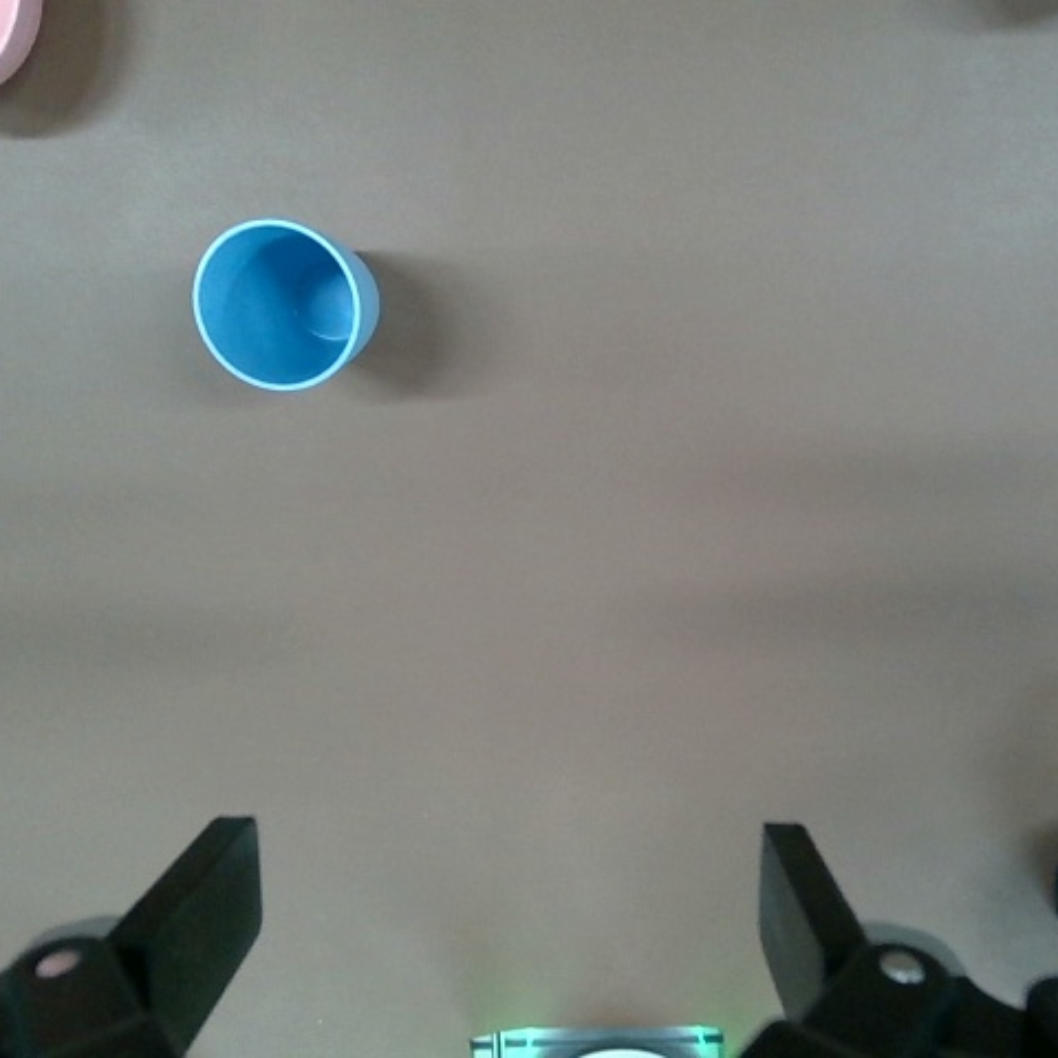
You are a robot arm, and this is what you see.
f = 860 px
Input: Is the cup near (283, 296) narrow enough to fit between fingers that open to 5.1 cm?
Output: no
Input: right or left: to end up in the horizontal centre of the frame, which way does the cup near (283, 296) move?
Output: right
